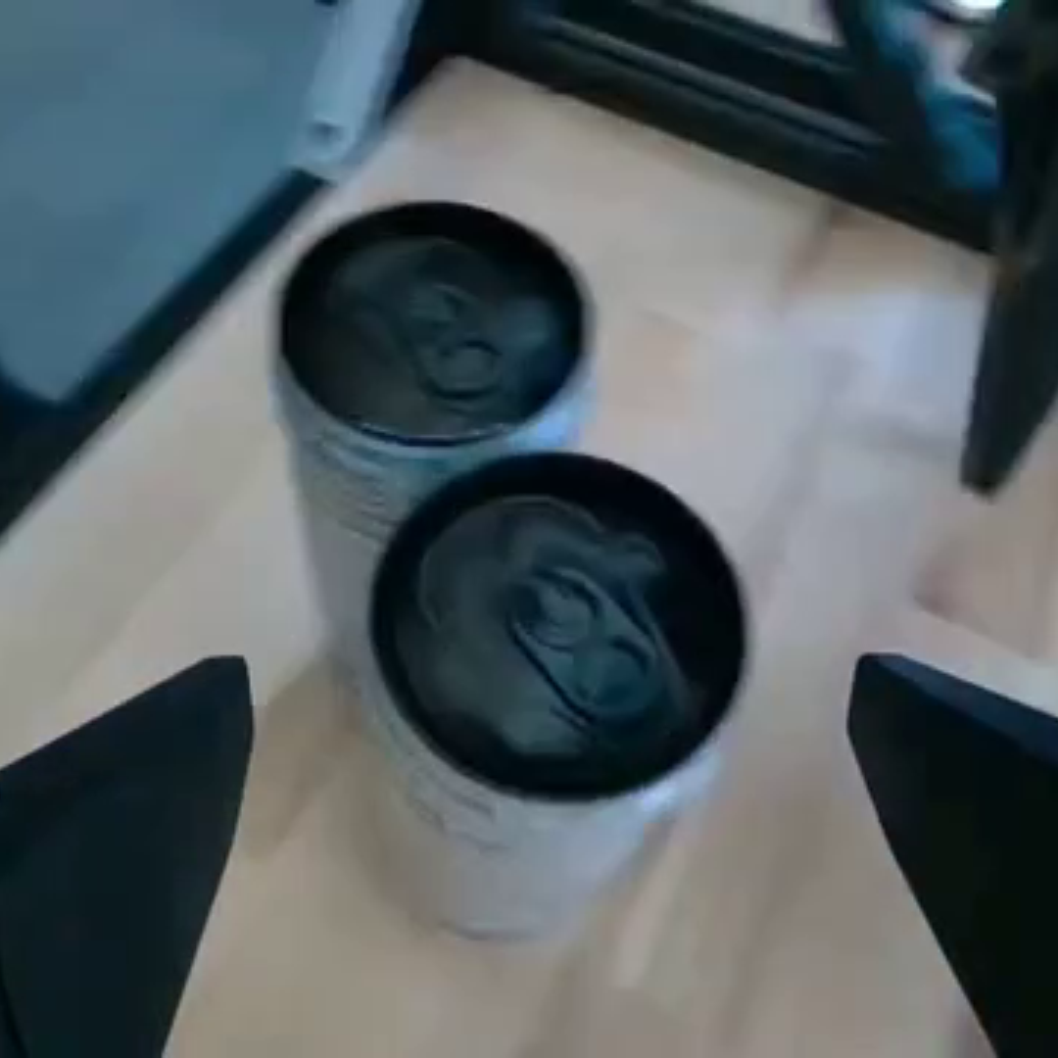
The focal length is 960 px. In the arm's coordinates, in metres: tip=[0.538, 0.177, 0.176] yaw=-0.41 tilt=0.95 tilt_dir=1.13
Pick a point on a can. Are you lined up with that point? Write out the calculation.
Can: at (556, 592)
Spot straight below the gripper: (545, 760)
Error right in the picture ≈ 0.003 m
Error up in the picture ≈ 0.025 m
Picture right, in the arm's axes = (cos(yaw), sin(yaw)) = (cos(-0.41), sin(-0.41)) = (0.917, -0.399)
Picture up, in the arm's axes = (-sin(yaw), cos(yaw)) = (0.399, 0.917)
Move = error right × picture right + error up × picture up = 0.003 × (0.917, -0.399) + 0.025 × (0.399, 0.917) = (0.013, 0.022) m
New position = tip + move = (0.538, 0.177) + (0.013, 0.022) = (0.551, 0.199) m
Distance to move = √(0.013² + 0.022²) = 0.026 m
Lined up (within 0.02 m)? 0.026 ≥ 0.02, so no
